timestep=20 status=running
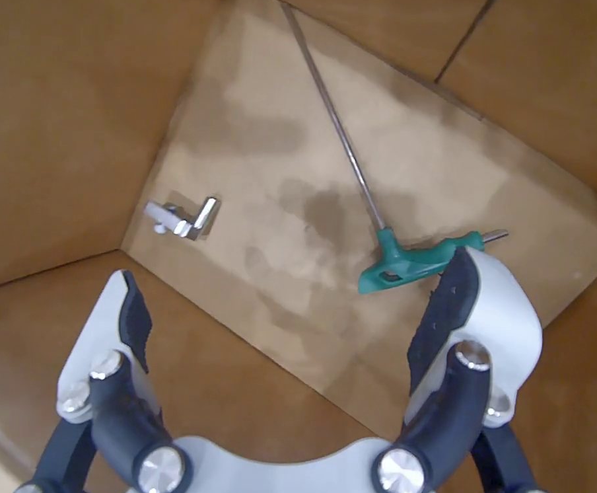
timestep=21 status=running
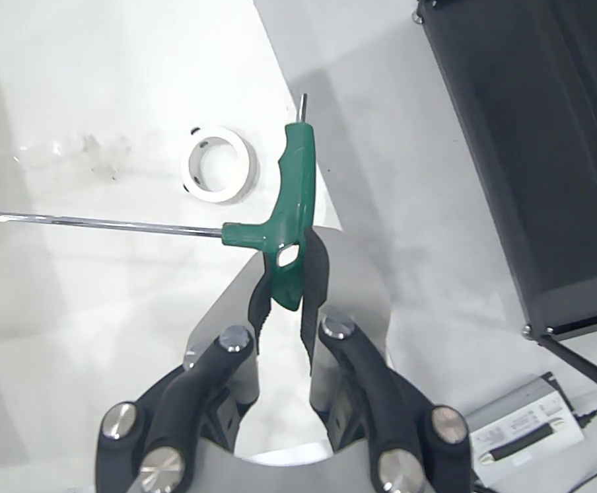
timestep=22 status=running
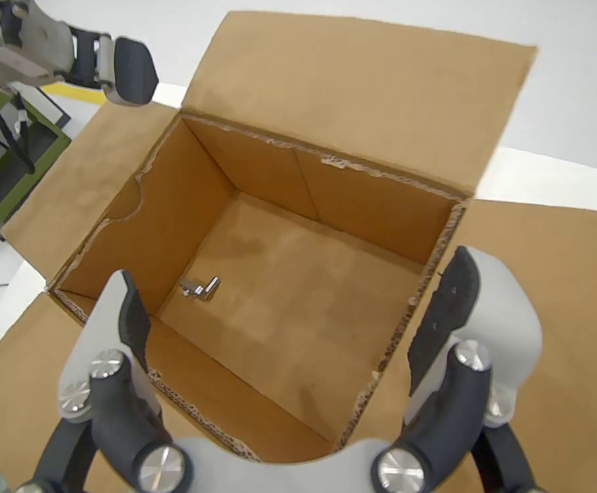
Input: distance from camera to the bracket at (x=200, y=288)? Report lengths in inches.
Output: 16.0in
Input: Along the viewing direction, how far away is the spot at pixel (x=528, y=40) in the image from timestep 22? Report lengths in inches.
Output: 48.0in
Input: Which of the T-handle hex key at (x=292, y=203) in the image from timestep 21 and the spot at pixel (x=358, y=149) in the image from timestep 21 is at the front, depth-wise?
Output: The T-handle hex key at (x=292, y=203) in the image from timestep 21
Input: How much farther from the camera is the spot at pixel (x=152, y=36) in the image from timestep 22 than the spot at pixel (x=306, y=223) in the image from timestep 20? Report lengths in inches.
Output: 64.7in
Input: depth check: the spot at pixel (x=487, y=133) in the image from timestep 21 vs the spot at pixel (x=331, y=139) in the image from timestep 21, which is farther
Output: The spot at pixel (x=331, y=139) in the image from timestep 21
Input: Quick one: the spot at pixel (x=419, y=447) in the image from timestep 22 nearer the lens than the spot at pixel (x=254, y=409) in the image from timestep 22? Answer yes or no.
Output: Yes
